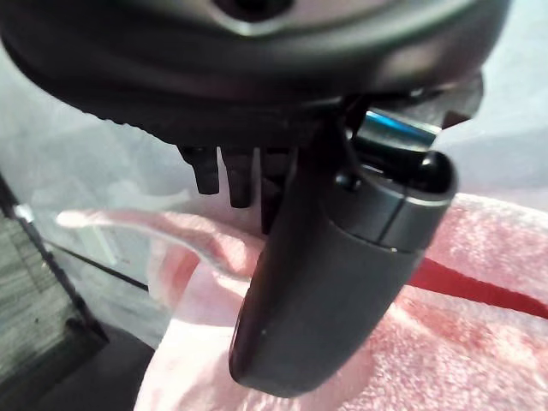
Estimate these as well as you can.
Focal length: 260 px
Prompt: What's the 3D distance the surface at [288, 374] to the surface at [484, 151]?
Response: Around 110 millimetres, point to point.

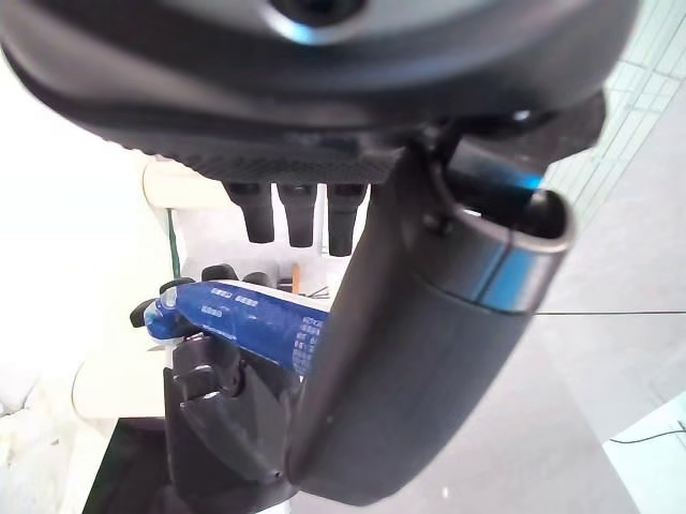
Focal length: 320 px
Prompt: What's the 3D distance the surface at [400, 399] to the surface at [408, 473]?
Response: Around 32 millimetres, point to point.

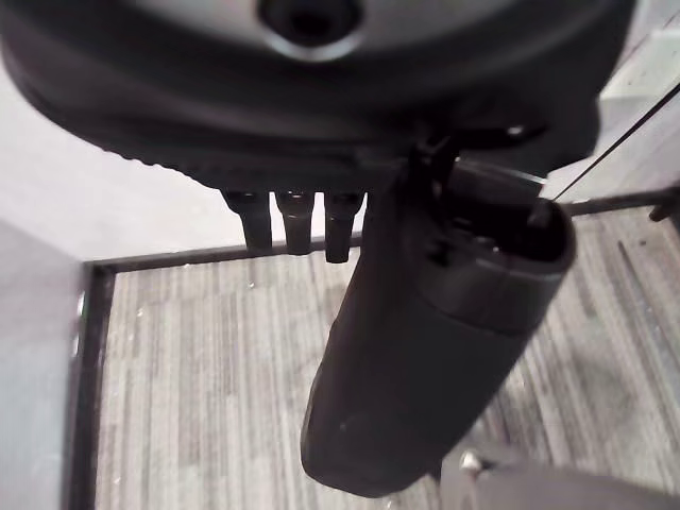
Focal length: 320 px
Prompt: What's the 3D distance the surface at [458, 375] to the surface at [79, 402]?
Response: Around 700 millimetres, point to point.

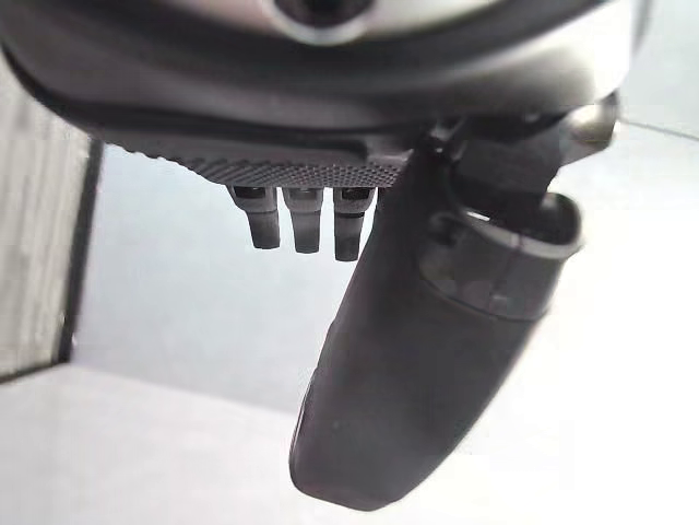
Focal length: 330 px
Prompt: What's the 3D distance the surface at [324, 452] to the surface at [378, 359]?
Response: Around 42 millimetres, point to point.

